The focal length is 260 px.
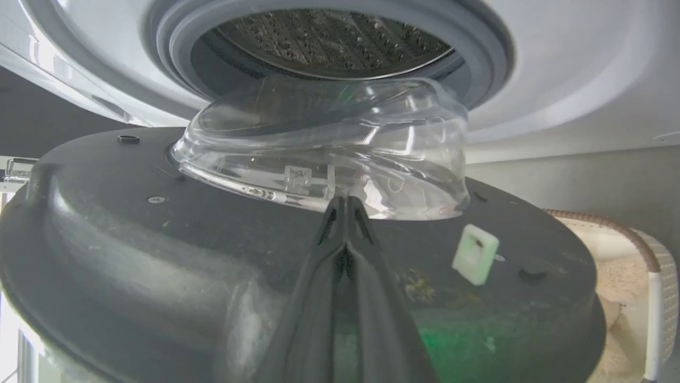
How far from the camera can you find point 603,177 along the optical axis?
0.425 m

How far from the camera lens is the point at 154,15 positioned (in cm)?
15.9

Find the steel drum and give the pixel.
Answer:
[329, 42]

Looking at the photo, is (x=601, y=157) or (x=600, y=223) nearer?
(x=600, y=223)

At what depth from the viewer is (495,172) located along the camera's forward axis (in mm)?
612

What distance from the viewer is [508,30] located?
15.2 centimetres

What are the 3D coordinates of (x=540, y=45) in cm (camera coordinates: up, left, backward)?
(9.1, -12.9, -16.1)

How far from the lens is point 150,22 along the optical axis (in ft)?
0.549

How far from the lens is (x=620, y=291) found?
34.3cm

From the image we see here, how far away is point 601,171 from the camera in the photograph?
1.394ft

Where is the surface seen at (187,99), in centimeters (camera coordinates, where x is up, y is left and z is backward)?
(11.3, 19.3, -33.0)

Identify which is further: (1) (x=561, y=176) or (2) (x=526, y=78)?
(1) (x=561, y=176)

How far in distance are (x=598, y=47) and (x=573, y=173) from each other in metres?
0.417

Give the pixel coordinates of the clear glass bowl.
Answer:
[329, 153]

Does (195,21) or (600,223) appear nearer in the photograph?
(195,21)

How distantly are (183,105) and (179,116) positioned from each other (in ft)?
0.065

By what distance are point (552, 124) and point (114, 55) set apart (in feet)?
1.438

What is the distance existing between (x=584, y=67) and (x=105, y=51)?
0.374 m

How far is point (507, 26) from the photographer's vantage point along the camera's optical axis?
5.85 inches
